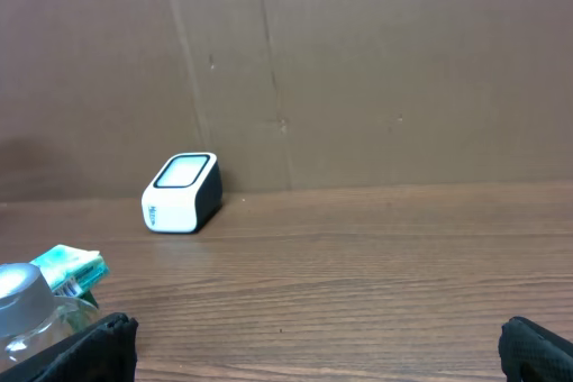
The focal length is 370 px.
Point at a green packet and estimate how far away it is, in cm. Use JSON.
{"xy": [74, 269], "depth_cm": 28.2}
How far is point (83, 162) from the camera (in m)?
0.697
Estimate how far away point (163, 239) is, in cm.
53.6
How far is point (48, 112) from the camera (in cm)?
66.2
